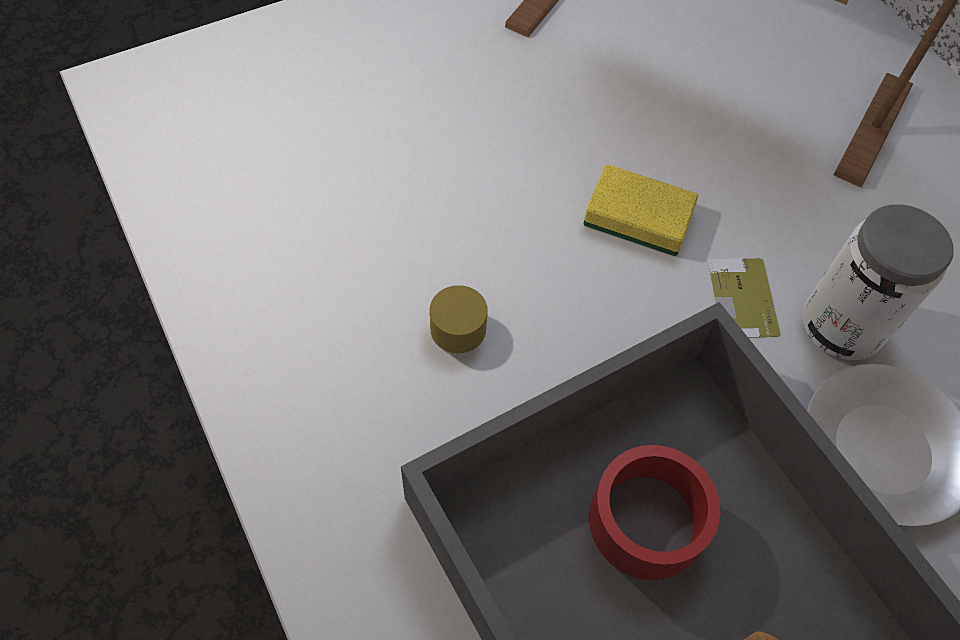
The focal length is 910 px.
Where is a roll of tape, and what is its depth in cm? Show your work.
Position in the image: (677, 478)
Edge pixels: (617, 567), (690, 457)
Apparent size = √((690 − 617)² + (567 − 457)²) = 132 px
True size ≈ 10.3 cm
Depth = focal length × true size / apparent size = 910 × 10.3 / 132 = 71.0 cm
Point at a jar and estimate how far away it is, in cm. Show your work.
Position in the image: (877, 281)
Edge pixels: (818, 346), (931, 216)
Apparent size = √((931 − 818)² + (346 − 216)²) = 172 px
True size ≈ 14.9 cm
Depth = focal length × true size / apparent size = 910 × 14.9 / 172 = 78.8 cm
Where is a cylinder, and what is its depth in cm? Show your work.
Position in the image: (458, 319)
Edge pixels: (459, 285), (459, 352)
Apparent size = 352 − 285 = 67 px
True size ≈ 5.9 cm
Depth = focal length × true size / apparent size = 910 × 5.9 / 67 = 80.1 cm
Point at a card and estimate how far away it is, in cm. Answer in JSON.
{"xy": [745, 294], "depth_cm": 85.4}
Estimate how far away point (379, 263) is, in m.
0.859
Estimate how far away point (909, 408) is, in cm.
79.3
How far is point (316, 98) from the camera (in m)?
0.959
